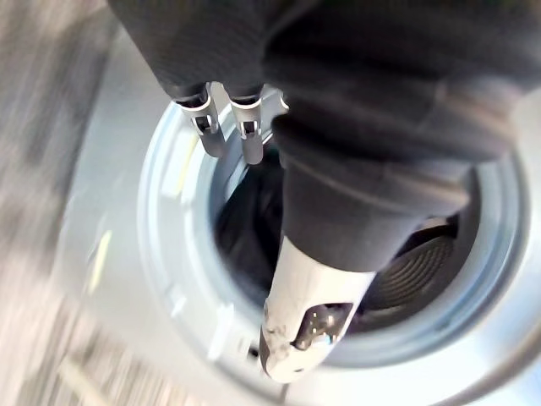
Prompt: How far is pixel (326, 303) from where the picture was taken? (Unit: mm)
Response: About 77 mm

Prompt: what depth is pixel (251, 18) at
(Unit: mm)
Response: About 49 mm

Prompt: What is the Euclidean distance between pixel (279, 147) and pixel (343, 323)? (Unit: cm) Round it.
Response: About 6 cm

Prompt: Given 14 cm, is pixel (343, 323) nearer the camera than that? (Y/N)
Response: Y

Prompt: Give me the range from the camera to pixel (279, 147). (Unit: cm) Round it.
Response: About 6 cm

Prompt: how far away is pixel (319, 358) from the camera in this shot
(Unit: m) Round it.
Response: About 0.09 m

